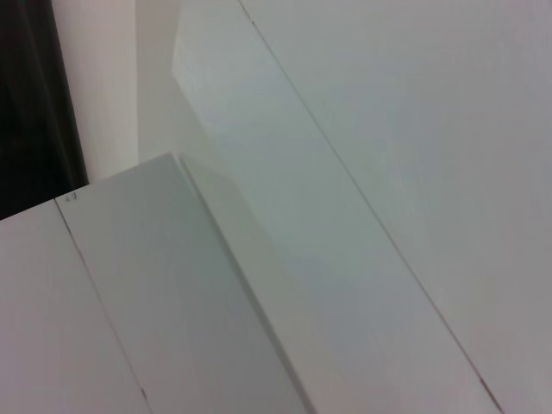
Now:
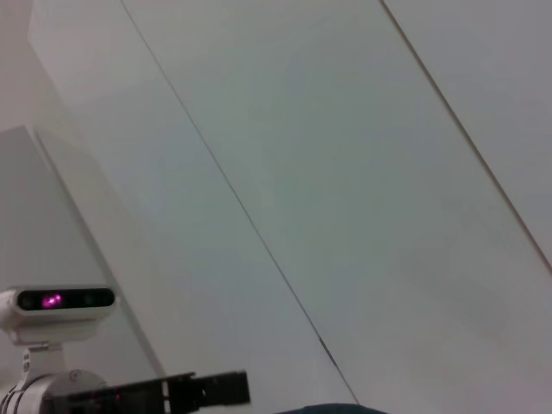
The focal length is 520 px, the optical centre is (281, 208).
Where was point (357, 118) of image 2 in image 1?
[528, 139]
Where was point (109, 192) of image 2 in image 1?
[249, 216]
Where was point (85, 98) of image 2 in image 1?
[226, 128]
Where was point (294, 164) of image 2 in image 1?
[448, 190]
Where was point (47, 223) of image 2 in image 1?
[193, 244]
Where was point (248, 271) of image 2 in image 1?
[395, 301]
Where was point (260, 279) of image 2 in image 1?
[409, 310]
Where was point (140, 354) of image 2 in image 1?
[282, 372]
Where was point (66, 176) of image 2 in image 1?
[209, 200]
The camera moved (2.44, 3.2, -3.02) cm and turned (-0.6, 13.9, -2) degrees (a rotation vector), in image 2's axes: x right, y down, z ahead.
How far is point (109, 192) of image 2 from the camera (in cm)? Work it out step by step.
In image 1: (249, 216)
Lens distortion: small
With the camera's turn undone = (249, 216) rotated by (0.6, -13.9, 2) degrees = (118, 207)
Parallax in y = 207 - 192 = 15 px
Pixels from centre = 207 - 208 = -1 px
Depth = (focal length · move down - pixels from centre · move ahead) / parallax = (520 · 3.2 - (-1) · (-3.02)) / 15 = (1664 - 3.02) / 15 = 1660.98 / 15 = 110.7 cm
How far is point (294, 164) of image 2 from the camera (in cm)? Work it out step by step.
In image 1: (448, 190)
Lens distortion: small
With the camera's turn undone = (448, 190) rotated by (0.6, -13.9, 2) degrees = (317, 189)
Parallax in y = 189 - 164 = 25 px
Pixels from centre = 189 - 208 = -19 px
Depth = (focal length · move down - pixels from centre · move ahead) / parallax = (520 · 3.2 - (-19) · (-3.02)) / 25 = (1664 - 57.38) / 25 = 1606.62 / 25 = 64.3 cm
